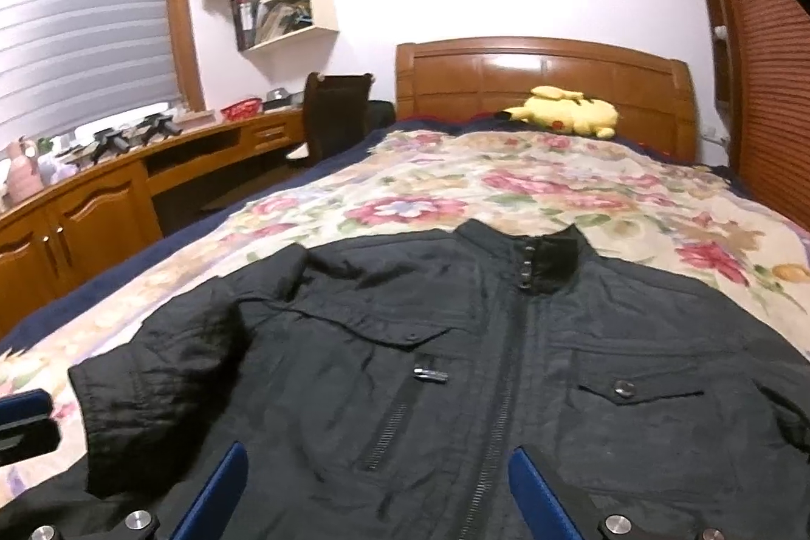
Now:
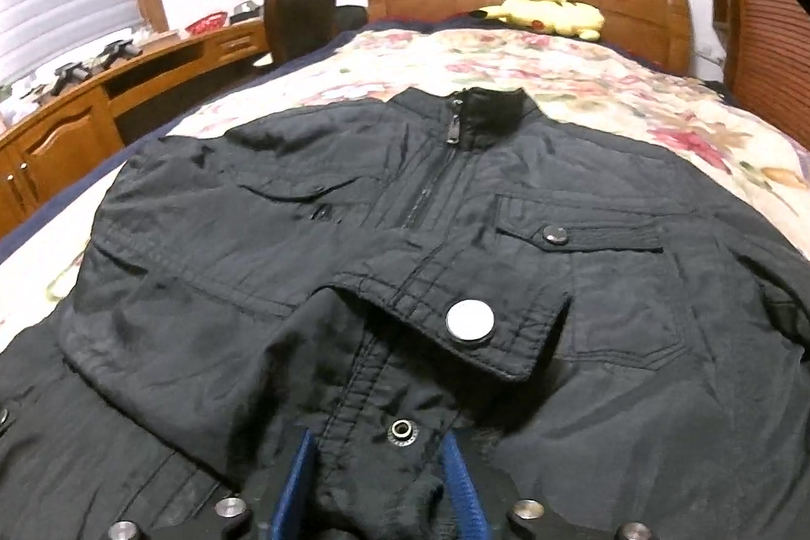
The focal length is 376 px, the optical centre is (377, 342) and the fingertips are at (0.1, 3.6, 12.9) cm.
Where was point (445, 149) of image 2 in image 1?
[517, 294]
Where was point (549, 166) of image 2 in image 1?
[609, 313]
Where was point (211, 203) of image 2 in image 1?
[309, 340]
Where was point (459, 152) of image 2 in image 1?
[529, 296]
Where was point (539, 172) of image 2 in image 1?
[602, 320]
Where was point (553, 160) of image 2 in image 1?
[611, 306]
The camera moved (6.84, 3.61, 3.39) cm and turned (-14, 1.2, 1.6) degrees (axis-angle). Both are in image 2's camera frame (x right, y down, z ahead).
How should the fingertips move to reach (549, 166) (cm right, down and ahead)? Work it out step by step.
In image 1: (609, 313)
Lens distortion: too large to triangulate
Depth by eye ≈ 25.2 cm
Right of the camera ≈ 13.7 cm
Down from the camera ≈ -14.0 cm
From the fingertips = (right, down, depth) - fingertips = (13.7, -14.0, 25.2) - (0.1, 3.6, 12.9) = (13.6, -17.6, 12.3) cm
Would the fingertips close on that exact spot? no
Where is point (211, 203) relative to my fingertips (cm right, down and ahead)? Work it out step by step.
In image 1: (309, 340)
Lens distortion: too large to triangulate
Depth by eye ≈ 22.4 cm
Right of the camera ≈ -11.2 cm
Down from the camera ≈ -9.4 cm
From the fingertips = (right, down, depth) - fingertips = (-11.2, -9.4, 22.4) - (0.1, 3.6, 12.9) = (-11.3, -13.0, 9.5) cm
Would the fingertips close on that exact spot? no
